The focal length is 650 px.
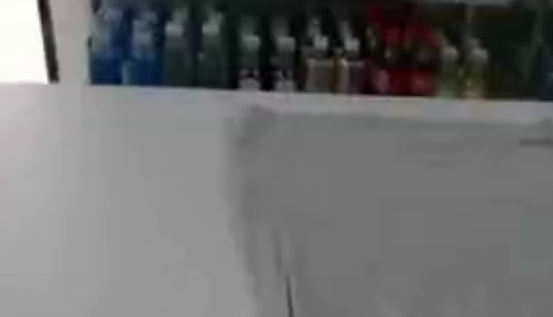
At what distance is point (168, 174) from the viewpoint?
1.597 feet

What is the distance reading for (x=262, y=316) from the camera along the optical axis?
14.18 inches

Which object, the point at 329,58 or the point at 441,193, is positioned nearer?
the point at 441,193

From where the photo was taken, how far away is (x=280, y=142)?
0.54 m

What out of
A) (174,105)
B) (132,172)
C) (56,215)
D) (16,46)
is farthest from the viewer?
(16,46)

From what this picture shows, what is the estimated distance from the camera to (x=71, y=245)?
16.16 inches

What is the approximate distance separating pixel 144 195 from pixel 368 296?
0.18 m

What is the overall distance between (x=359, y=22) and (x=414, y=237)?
3.674ft

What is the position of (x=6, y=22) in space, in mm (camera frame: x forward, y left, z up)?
(1968, 745, 375)

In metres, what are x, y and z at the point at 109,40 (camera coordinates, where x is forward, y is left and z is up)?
(1.385, 0.330, 0.234)

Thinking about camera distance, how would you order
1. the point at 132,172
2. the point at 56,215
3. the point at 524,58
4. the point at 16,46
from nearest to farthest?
the point at 56,215 < the point at 132,172 < the point at 524,58 < the point at 16,46

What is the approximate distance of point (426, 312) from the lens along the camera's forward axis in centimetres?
36.5

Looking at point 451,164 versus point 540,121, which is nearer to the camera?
point 451,164

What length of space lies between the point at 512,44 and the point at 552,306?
1.14 m

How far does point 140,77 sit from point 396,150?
0.94 m

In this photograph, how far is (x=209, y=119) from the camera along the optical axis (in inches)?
22.42

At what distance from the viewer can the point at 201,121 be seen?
56.5 cm

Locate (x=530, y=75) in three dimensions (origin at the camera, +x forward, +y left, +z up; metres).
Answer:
(1.327, -0.536, 0.175)

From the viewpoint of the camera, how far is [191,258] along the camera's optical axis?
40.3 centimetres

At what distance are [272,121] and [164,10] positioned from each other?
100.2cm

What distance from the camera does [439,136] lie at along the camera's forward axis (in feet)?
1.85

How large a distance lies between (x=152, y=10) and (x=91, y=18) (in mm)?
128

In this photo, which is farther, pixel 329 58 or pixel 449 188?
pixel 329 58
